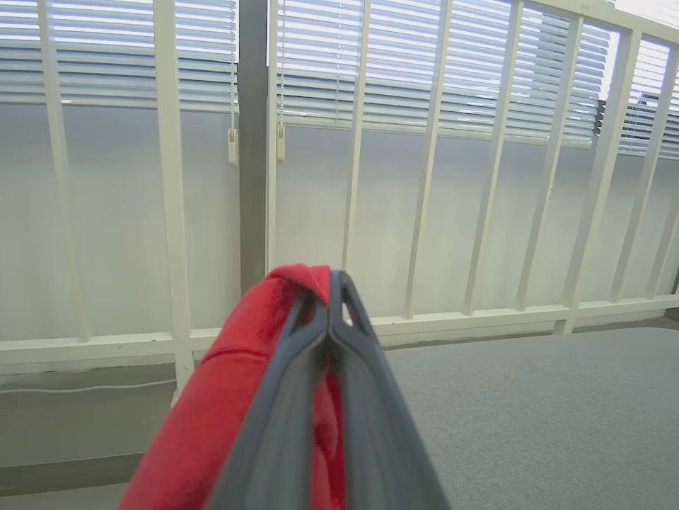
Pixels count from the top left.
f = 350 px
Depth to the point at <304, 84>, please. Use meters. The depth of the point at <304, 84> is 0.80 meters.
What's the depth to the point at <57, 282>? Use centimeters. The depth of the point at <57, 282> is 89 centimeters.
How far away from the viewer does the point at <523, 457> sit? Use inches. The point at <523, 457> lies at roughly 14 inches from the camera.
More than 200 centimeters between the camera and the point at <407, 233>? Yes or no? No.
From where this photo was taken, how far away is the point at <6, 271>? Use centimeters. Looking through the camera, the point at <6, 271> is about 84 centimeters away.
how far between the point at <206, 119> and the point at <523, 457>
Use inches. The actual distance between the point at <206, 119> and the point at <523, 457> is close to 37 inches.
